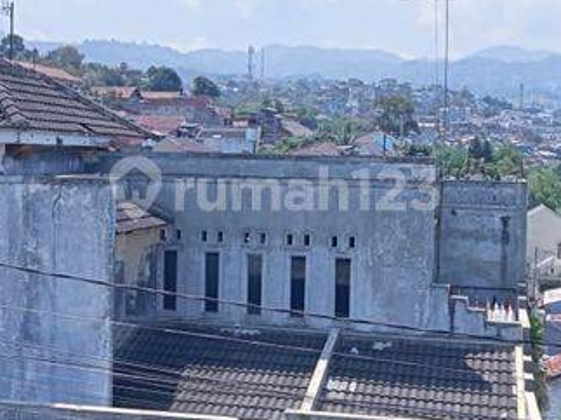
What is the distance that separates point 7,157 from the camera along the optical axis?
1532cm

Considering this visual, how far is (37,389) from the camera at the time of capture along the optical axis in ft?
49.8

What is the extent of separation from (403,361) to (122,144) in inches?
292

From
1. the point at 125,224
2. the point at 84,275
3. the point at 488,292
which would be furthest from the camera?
the point at 488,292

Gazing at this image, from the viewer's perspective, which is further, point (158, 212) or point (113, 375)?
point (158, 212)

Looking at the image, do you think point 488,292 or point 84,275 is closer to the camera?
point 84,275

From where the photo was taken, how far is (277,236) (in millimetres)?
20188

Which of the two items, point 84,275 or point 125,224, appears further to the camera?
point 125,224

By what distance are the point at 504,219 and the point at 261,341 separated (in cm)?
634

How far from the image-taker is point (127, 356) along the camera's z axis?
18.2m

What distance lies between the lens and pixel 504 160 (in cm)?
6948

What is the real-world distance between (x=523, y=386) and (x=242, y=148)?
89.2ft

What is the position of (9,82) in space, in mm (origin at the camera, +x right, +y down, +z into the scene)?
(-4673, -2202, 16756)

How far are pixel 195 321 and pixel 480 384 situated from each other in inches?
241

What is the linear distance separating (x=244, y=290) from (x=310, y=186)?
8.48 ft

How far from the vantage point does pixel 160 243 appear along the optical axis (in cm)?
2055

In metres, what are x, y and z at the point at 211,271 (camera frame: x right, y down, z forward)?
(-1.46, 1.30, 20.57)

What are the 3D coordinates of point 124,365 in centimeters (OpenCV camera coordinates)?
(-282, 280, 1766)

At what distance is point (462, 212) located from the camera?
21.8m

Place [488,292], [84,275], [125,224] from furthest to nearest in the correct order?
1. [488,292]
2. [125,224]
3. [84,275]

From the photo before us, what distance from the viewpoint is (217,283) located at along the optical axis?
806 inches

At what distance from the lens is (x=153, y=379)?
56.8ft

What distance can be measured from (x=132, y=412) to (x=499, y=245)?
34.7ft
